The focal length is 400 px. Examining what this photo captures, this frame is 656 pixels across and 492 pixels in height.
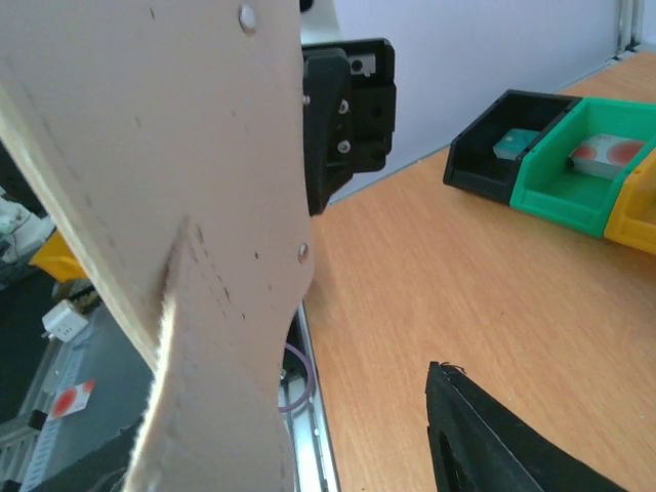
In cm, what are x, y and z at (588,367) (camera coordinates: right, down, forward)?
(26.4, 12.5, 40.0)

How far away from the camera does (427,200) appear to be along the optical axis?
2.185ft

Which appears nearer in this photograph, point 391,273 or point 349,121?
point 349,121

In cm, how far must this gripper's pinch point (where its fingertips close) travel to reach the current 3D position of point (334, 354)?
46.3

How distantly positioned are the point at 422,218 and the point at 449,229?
5.3 cm

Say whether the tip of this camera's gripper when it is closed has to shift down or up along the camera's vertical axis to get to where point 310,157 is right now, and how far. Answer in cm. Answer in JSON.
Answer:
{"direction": "up", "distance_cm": 6.7}

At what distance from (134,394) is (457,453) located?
0.692 meters

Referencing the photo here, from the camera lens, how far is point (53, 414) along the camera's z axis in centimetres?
69.9

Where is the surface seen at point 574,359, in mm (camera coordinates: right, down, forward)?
(256, 119, 410)

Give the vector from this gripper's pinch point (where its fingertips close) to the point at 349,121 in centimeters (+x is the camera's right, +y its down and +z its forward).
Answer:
(1.1, -9.6, 11.0)

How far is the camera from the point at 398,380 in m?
0.478

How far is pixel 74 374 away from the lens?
2.469ft

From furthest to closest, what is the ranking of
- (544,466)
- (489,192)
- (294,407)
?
(489,192), (294,407), (544,466)

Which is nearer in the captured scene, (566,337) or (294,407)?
(566,337)

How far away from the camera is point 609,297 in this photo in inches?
17.20

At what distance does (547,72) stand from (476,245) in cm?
44.6

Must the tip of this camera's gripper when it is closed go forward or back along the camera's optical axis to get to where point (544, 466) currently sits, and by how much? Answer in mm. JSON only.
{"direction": "back", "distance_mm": 43}

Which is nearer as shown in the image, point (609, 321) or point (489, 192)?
point (609, 321)

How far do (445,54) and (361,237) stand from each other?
1.184 ft

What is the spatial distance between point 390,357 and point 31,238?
1.233 metres

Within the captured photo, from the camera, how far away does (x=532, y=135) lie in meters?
0.633

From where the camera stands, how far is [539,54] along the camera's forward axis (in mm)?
742

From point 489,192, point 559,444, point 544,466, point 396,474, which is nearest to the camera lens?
point 544,466

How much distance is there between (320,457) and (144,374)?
36.9cm

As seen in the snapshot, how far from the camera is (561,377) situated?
40.5 cm

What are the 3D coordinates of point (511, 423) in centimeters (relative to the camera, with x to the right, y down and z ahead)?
(3.0, 2.9, 6.3)

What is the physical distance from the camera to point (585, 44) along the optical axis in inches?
29.33
